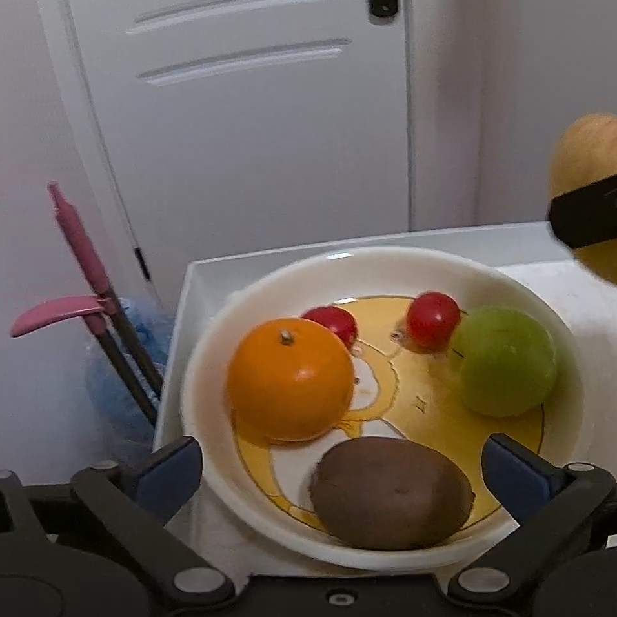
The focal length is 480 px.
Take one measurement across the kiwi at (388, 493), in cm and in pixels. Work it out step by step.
True span: about 6.5 cm
Opposite edges: (308, 493), (473, 493)
Span in pixels = 473 - 308 = 165 px
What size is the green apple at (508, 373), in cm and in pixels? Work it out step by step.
True span: about 5.3 cm
Opposite edges: (497, 306), (516, 417)
Span in pixels = sqrt((516 - 497)^2 + (417 - 306)^2) = 113 px
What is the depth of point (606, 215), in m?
0.118
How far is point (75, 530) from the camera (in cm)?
8.3
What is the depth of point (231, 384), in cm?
21.2
